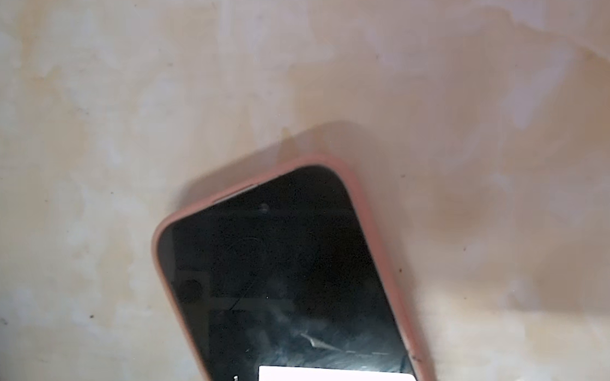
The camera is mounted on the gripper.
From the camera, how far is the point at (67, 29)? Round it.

about 14 cm

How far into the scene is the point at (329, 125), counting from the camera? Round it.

about 12 cm

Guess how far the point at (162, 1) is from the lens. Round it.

about 13 cm

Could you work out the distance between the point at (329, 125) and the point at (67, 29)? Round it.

about 10 cm

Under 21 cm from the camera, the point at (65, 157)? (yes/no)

yes

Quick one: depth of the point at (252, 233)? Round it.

about 12 cm

